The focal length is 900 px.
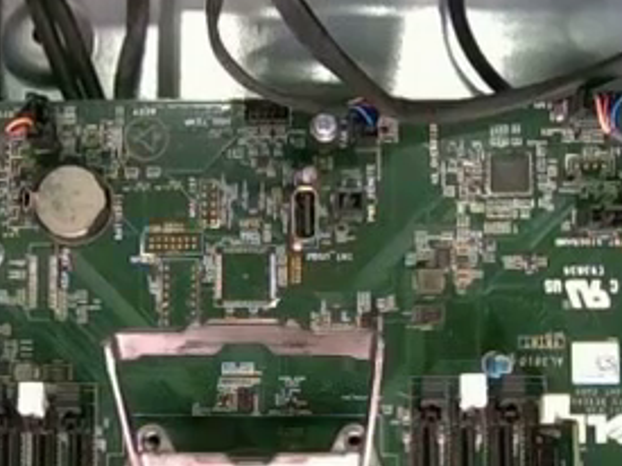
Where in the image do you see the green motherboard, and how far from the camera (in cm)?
(211, 234), 25.1 cm

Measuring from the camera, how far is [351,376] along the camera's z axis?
24.6 cm

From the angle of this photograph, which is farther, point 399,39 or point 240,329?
point 399,39

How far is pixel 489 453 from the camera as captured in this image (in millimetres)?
241

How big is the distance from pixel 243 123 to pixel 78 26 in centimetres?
6.5

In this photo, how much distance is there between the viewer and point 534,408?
23.4 centimetres

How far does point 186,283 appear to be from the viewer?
0.249 metres

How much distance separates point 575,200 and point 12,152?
0.159m

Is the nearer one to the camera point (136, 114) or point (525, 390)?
point (525, 390)

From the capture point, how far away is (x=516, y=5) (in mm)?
277

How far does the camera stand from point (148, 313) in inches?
9.74

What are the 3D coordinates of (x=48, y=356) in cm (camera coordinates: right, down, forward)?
(-7.3, 3.4, 24.5)

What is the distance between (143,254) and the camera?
0.249 meters

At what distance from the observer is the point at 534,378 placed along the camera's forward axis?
24.6cm

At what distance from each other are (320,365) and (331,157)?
5.8 cm

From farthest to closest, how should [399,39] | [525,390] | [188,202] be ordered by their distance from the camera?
[399,39] → [188,202] → [525,390]

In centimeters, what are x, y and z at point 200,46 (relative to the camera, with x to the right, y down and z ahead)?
(-3.4, -5.6, 27.4)

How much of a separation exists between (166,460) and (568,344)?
4.52 inches
